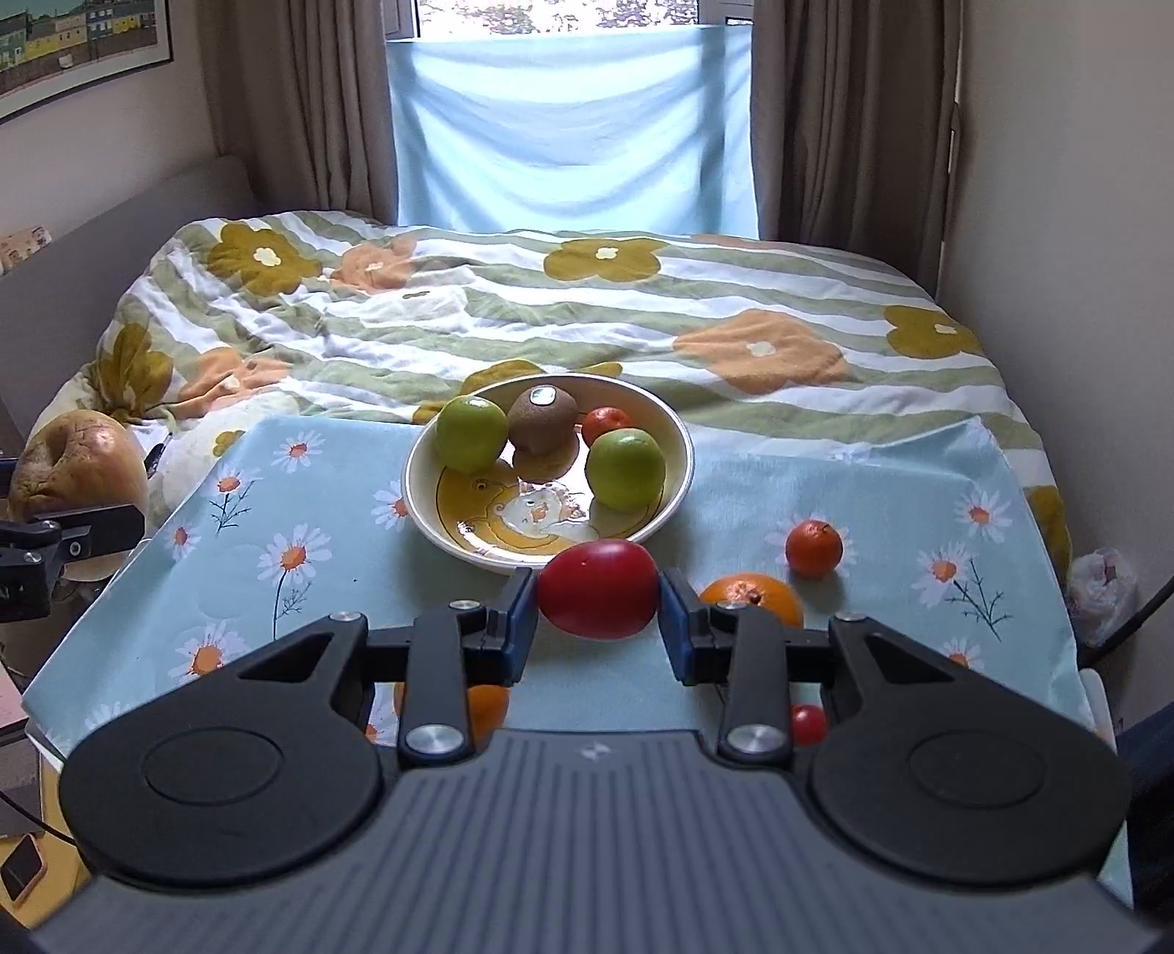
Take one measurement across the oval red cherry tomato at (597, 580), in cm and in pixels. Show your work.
Actual size ≈ 2.5 cm
Opposite edges: (597, 541), (597, 638)
Size in pixels = 638 − 541 = 97 px
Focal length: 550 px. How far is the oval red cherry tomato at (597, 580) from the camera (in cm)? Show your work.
Depth = focal length × actual size / size in pixels = 550 × 2.5 / 97 = 14.2 cm
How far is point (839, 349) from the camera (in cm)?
85.9
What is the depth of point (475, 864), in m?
0.038
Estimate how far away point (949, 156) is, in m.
1.034
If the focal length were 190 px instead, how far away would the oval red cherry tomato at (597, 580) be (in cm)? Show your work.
Depth = focal length × actual size / size in pixels = 190 × 2.5 / 97 = 4.9 cm
